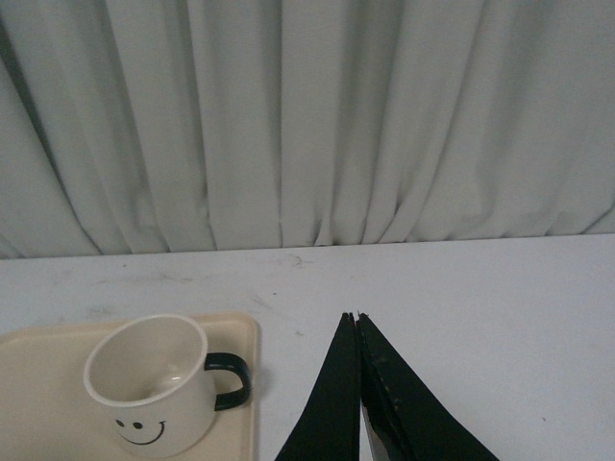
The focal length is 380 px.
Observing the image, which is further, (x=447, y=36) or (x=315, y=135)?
(x=315, y=135)

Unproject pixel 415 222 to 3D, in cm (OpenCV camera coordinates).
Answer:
(15.6, -1.9, 55.6)

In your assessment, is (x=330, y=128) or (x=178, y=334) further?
(x=330, y=128)

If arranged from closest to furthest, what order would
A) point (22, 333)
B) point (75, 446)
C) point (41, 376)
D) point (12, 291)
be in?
point (75, 446) < point (41, 376) < point (22, 333) < point (12, 291)

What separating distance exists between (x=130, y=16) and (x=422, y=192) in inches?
15.33

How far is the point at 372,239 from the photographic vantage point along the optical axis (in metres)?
0.581

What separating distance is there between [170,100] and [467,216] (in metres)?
0.426

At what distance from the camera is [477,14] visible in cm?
38.5

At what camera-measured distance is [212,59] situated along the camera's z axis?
1.295ft

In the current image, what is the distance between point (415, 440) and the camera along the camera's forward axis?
0.200 ft

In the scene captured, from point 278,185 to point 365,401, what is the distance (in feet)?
1.425

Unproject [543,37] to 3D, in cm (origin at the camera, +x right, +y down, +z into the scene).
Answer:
(25.7, -21.6, 41.4)

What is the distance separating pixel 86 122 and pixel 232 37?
189 mm

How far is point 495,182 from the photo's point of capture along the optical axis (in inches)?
20.58

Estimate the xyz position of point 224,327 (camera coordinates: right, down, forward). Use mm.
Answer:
(-98, 109, 449)

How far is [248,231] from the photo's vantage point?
55.3 cm

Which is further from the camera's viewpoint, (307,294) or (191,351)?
(307,294)

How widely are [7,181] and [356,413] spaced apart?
0.572 metres

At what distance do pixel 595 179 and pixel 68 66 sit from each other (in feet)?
2.204

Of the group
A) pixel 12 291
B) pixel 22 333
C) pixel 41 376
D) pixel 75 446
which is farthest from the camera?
pixel 12 291

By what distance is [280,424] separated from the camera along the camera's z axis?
0.348 m

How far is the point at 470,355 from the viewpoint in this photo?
0.411 metres

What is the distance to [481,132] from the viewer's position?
47.4 centimetres
